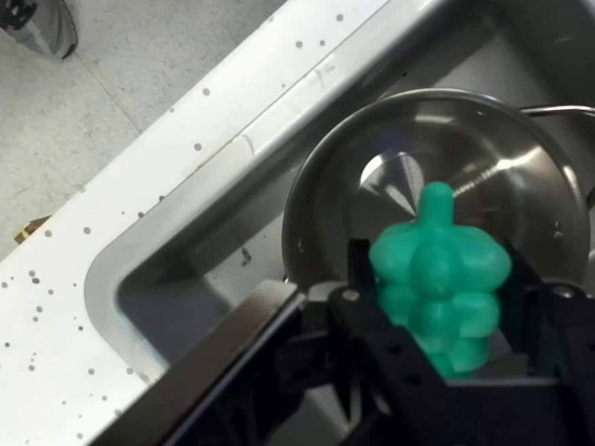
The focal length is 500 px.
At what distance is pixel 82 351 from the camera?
0.759 ft

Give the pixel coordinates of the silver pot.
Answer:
(475, 153)

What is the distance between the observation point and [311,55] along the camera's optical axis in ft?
0.621

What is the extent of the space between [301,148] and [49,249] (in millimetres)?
115

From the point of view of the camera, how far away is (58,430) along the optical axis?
0.242 m

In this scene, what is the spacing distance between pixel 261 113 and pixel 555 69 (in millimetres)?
133

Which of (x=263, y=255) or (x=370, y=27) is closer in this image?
(x=370, y=27)

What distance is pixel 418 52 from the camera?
220 mm

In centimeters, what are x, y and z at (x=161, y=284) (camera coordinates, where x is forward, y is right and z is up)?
(25.1, -6.6, -3.0)

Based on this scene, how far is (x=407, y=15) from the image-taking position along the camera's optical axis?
0.590 feet

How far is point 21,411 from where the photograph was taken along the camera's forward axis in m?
0.243

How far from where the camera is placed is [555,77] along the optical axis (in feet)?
0.706

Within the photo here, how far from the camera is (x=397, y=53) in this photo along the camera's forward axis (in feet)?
0.634

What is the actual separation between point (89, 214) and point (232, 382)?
14.5 cm

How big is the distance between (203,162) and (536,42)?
0.154 metres

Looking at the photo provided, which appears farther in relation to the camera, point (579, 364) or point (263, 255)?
point (263, 255)

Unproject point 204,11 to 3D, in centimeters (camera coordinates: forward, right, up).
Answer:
(73.9, -13.5, 31.1)

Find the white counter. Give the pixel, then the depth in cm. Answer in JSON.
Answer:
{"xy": [24, 349], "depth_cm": 23.5}

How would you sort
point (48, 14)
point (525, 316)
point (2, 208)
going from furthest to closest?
point (2, 208), point (48, 14), point (525, 316)
